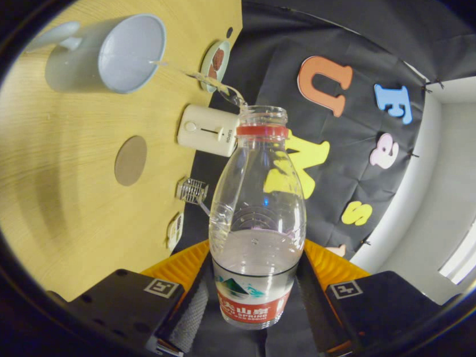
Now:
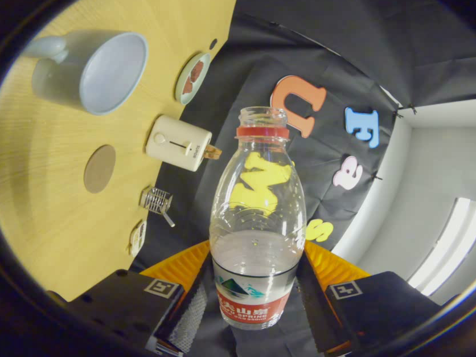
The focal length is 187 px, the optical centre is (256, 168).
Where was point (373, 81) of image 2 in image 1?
[396, 57]
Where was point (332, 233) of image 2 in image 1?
[371, 216]
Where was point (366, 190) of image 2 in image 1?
[403, 169]
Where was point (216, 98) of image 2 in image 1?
[243, 85]
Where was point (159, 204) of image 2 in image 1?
[195, 194]
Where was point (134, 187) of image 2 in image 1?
[168, 178]
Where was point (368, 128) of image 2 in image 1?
[399, 104]
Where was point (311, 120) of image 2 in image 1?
[342, 98]
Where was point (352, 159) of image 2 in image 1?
[387, 136]
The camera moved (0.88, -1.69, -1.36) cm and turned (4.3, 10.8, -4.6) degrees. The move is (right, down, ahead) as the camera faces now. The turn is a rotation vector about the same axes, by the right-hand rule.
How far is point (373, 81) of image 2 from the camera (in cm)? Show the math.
Same point in image 1: (396, 57)
Lens distortion: too large to triangulate
Depth ≈ 92.1 cm
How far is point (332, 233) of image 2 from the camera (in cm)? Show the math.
Same point in image 1: (371, 216)
Lens distortion: too large to triangulate
Depth ≈ 127.3 cm
